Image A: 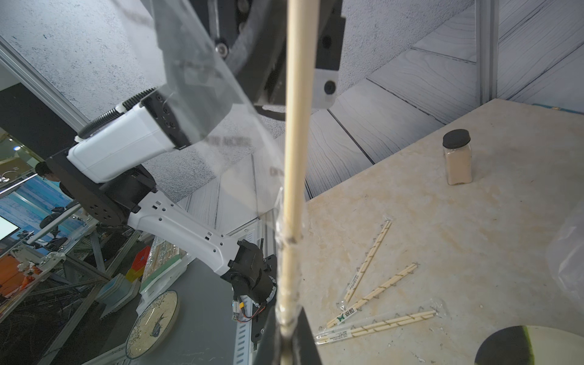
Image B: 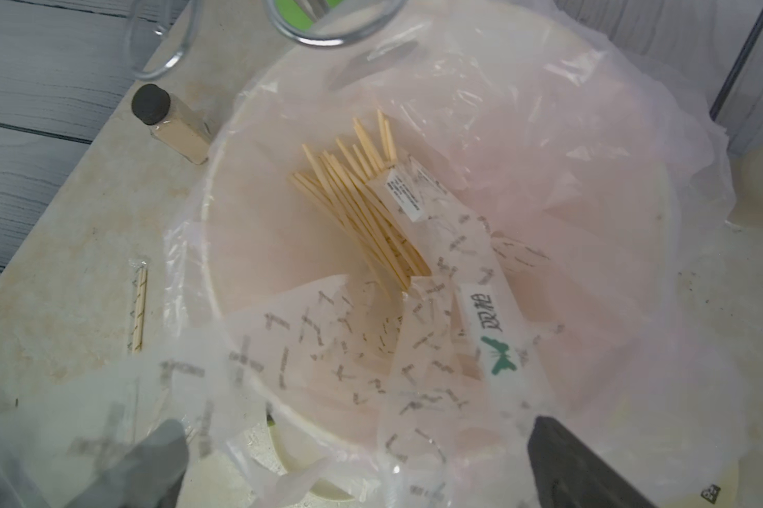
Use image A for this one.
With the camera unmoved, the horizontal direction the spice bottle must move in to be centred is left.
